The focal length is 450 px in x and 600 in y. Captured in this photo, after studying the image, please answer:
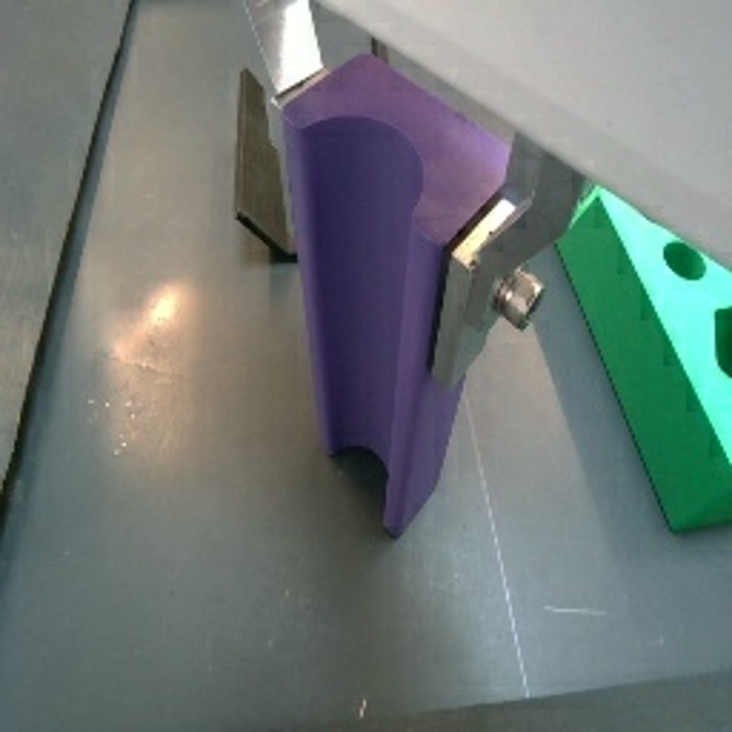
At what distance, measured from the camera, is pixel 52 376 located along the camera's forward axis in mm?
263

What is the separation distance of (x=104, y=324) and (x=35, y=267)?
48mm

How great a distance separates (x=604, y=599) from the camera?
0.701 feet

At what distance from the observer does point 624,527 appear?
0.748 ft

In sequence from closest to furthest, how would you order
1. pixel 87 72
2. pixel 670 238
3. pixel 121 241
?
pixel 670 238 < pixel 121 241 < pixel 87 72

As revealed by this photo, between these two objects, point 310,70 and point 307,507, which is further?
point 307,507

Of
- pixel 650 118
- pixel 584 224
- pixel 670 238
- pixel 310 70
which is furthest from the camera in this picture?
pixel 584 224

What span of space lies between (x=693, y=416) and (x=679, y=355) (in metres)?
0.022

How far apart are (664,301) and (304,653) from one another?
0.221 m

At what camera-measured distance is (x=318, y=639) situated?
0.205 meters

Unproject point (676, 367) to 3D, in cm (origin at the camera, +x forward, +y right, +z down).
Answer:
(21.5, 15.5, 0.1)

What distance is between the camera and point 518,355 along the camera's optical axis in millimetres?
272

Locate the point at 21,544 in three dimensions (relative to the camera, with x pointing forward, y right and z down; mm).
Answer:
(222, -169, 67)

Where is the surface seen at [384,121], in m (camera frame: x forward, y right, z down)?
(0.128, 0.008, -0.053)

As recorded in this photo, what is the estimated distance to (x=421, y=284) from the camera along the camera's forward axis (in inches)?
4.64

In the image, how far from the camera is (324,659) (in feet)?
0.663

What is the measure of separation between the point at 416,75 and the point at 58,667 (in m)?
0.401

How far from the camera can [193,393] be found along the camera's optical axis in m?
0.259

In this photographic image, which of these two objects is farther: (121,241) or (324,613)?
(121,241)

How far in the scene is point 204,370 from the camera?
0.265 metres

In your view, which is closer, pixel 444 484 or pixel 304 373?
pixel 444 484

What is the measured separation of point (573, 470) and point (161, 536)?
0.218 metres

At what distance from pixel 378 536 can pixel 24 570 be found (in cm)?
17.5
